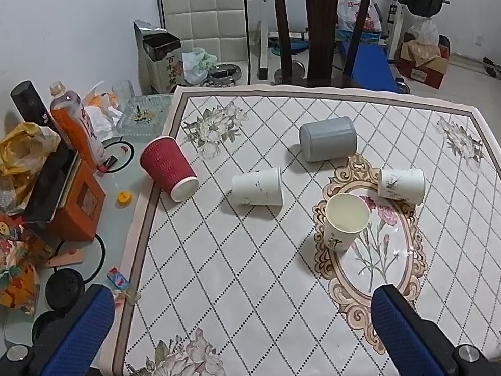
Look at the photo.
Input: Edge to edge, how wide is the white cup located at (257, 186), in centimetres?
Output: Just about 5.8 cm.
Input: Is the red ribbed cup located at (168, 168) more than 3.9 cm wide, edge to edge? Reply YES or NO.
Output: YES
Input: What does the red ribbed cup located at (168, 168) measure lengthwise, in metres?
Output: I make the red ribbed cup located at (168, 168) about 0.129 m.
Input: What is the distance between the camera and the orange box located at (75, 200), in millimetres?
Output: Depth: 505 mm.
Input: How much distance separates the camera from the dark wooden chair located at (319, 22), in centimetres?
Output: Depth: 116.8 cm.
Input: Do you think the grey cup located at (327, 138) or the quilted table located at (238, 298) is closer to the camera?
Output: Looks like the quilted table.
